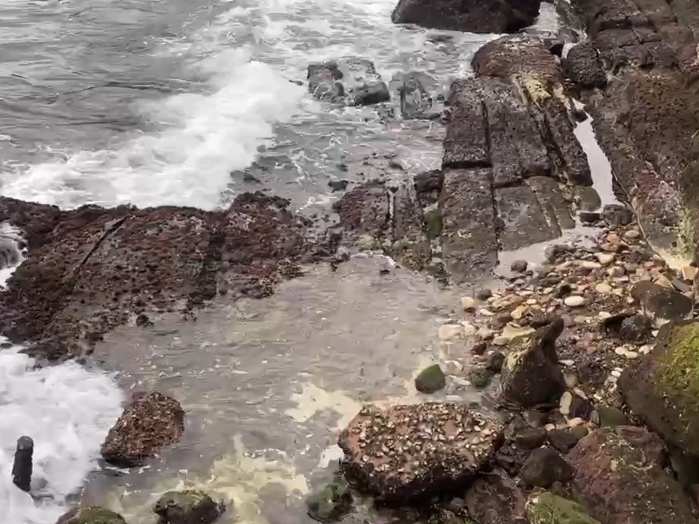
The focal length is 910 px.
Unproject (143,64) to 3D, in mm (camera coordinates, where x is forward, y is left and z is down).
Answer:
(20461, 4670, -4446)

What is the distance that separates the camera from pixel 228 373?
35.5ft

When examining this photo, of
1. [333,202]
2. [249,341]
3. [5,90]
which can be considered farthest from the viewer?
[5,90]

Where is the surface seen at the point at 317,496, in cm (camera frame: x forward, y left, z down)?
(904, 33, 235)

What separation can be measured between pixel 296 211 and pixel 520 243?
347cm

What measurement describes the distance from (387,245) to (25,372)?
18.3 feet

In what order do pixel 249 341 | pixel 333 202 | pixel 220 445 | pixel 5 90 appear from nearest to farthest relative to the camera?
1. pixel 220 445
2. pixel 249 341
3. pixel 333 202
4. pixel 5 90

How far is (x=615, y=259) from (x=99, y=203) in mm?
7783

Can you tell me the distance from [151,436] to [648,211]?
8.03 m

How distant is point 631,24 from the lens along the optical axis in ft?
68.4

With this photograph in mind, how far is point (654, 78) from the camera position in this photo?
54.5ft

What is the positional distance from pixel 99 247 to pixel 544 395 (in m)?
6.51

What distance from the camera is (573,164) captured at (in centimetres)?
1534

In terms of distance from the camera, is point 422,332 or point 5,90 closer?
point 422,332

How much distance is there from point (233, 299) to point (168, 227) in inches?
73.3

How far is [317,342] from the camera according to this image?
37.5ft

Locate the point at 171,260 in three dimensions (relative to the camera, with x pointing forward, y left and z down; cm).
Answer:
(1270, 251, -2)

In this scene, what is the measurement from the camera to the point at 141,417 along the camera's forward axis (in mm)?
9728

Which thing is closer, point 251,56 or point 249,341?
point 249,341

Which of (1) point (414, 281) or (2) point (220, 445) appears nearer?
(2) point (220, 445)

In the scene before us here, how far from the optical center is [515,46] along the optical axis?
19.8 m

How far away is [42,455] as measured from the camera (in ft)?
30.7

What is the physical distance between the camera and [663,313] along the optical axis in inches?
452
